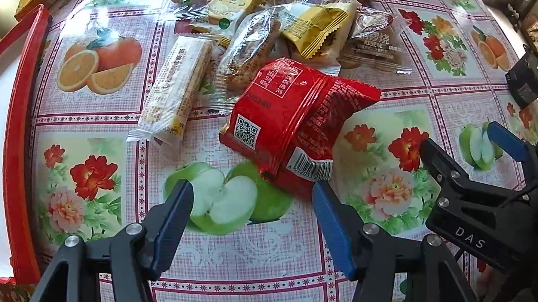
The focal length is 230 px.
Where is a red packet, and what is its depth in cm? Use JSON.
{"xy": [293, 125], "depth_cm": 11.6}
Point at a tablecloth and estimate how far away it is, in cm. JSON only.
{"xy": [386, 188], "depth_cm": 13.4}
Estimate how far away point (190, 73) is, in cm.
15.7
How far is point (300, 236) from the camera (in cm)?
12.7
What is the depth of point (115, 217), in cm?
13.1
